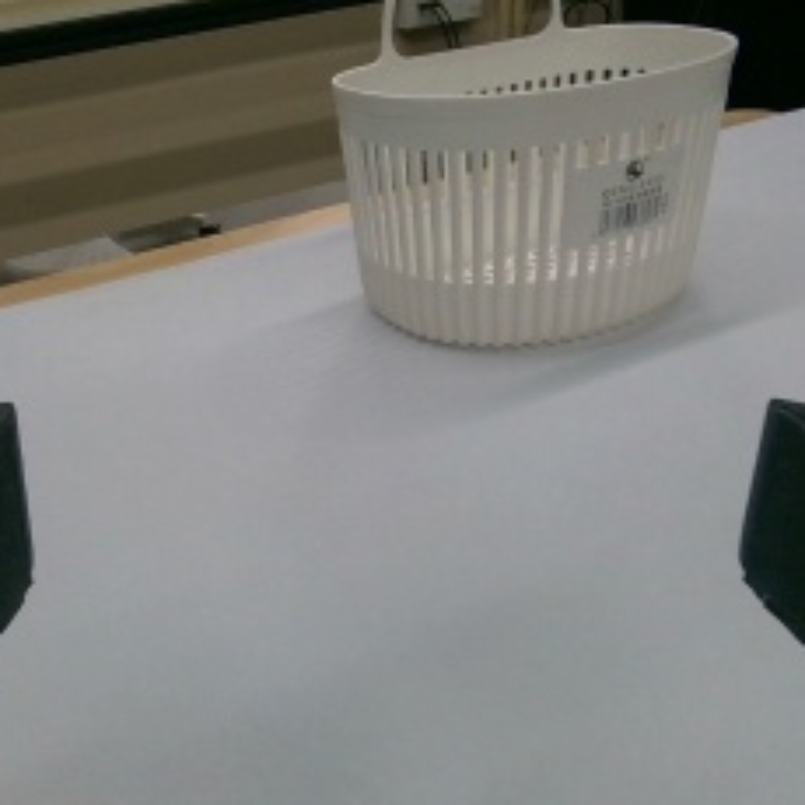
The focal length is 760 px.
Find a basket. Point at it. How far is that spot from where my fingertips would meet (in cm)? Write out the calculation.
Where the fingertips would meet: at (367, 435), depth ≈ 11.4 cm
Basket: at (530, 141), depth ≈ 25.7 cm
Forward = object depth − fingertip depth = 25.7 − 11.4 = 14.3 cm
Right of the fingertips ≈ 6.7 cm
Down from the fingertips ≈ -9.0 cm
Straight-line distance = √(forward² + right² + down²) = √(14.3² + 6.7² + (-9.0)²) = 18.2 cm
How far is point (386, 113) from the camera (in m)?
0.272
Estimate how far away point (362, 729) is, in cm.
17.0
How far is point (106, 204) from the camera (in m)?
1.432
